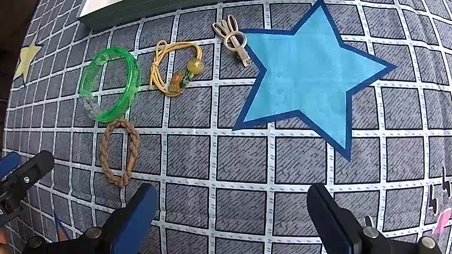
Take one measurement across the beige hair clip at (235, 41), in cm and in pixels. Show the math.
Actual size ≈ 1.9 cm
Endpoints: (225, 48), (245, 36)
Size in pixels = √((245 - 225)² + (48 - 36)²) = 23 px
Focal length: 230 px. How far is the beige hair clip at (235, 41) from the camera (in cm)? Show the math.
Depth = focal length · actual size / size in pixels = 230 · 1.9 / 23 = 19.0 cm
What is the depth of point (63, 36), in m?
0.251
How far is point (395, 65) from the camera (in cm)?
14.4
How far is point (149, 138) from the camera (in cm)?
18.4
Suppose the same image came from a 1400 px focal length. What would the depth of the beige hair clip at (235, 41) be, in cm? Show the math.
Depth = focal length · actual size / size in pixels = 1400 · 1.9 / 23 = 115.7 cm
